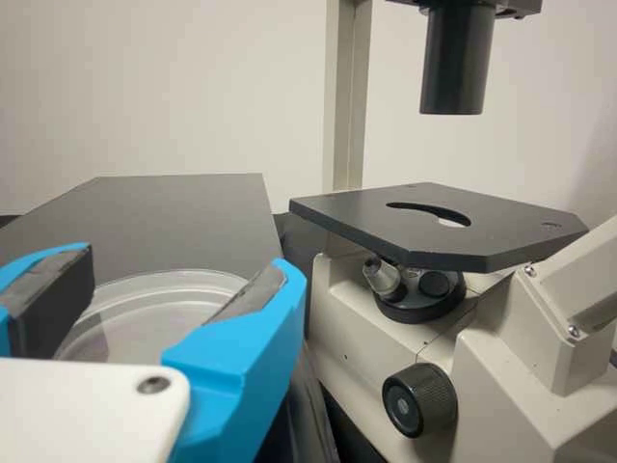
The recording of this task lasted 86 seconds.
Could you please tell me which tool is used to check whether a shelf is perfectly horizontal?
A spirit level

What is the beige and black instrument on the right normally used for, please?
Viewing tiny things magnified

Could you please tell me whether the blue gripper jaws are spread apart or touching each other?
The blue gripper jaws are spread apart.

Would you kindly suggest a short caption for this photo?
Robot gripper beside a lab microscope

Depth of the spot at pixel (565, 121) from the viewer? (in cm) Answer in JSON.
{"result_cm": 49.0}

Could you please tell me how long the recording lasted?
The recording lasted 86 seconds.

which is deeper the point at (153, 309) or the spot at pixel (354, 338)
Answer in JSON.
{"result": "spot at pixel (354, 338)"}

